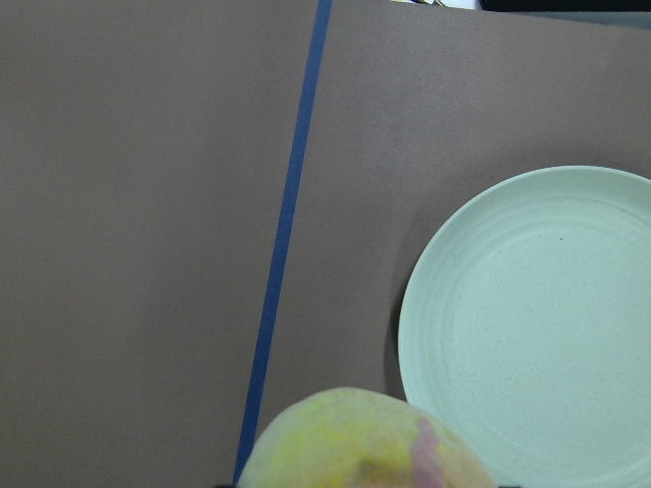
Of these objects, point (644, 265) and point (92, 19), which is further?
point (92, 19)

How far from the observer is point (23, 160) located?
0.337m

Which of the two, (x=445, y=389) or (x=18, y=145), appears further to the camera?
(x=18, y=145)

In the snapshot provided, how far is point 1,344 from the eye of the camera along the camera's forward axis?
1.081ft

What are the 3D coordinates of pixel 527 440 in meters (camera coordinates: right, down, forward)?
(0.134, 0.132, 0.311)

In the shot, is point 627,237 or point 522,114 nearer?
point 627,237

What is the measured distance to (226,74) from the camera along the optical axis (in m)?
0.339

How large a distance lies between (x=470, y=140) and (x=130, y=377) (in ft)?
0.952

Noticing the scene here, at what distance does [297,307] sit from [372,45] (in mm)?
195

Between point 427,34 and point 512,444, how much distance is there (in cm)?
29.0

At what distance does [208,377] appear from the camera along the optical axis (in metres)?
0.325

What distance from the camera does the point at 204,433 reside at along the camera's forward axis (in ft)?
1.060

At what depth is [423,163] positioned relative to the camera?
33.0cm

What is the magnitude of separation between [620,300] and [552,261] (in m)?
0.049

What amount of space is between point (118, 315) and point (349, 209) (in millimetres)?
178

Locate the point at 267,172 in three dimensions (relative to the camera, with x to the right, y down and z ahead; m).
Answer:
(-0.042, -0.050, 0.333)

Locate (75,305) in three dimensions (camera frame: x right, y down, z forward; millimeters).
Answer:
(-176, 45, 330)

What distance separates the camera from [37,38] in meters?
0.343

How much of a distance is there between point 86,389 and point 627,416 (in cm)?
36.1

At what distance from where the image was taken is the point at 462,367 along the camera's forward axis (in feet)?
1.037

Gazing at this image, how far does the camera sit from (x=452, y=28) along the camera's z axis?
338mm
